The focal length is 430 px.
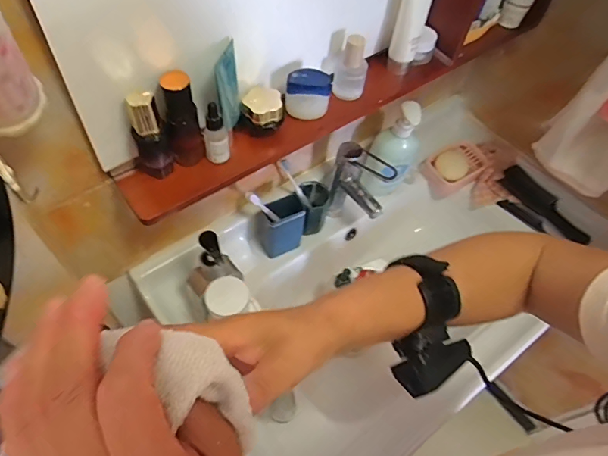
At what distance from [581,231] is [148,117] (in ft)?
2.703

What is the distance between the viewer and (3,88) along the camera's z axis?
29.9 centimetres

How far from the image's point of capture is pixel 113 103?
0.454 m

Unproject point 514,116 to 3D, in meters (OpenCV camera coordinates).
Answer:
(0.439, -0.234, 0.930)

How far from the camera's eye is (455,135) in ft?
3.584

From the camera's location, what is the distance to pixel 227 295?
611 mm

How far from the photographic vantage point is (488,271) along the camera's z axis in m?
0.390

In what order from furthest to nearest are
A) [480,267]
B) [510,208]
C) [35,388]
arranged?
[510,208] > [480,267] > [35,388]

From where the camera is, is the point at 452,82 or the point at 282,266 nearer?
the point at 282,266

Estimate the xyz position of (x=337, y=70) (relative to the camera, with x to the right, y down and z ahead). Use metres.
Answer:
(0.047, -0.227, 0.626)

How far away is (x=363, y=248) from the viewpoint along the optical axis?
0.920 m

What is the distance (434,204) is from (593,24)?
399 millimetres

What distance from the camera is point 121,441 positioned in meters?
0.151

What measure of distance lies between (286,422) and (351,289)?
411mm

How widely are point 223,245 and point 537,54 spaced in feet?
2.242

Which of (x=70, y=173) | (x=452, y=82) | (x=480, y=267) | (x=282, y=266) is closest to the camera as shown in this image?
(x=480, y=267)

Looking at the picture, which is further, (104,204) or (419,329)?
(104,204)

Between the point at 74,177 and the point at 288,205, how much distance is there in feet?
1.119

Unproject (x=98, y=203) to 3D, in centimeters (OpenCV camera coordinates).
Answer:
(-27.3, -3.3, 55.8)

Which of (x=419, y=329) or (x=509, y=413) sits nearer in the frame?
(x=419, y=329)

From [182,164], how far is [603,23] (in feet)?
2.242

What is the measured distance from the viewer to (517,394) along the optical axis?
130.3 cm

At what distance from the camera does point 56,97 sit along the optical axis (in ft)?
1.407
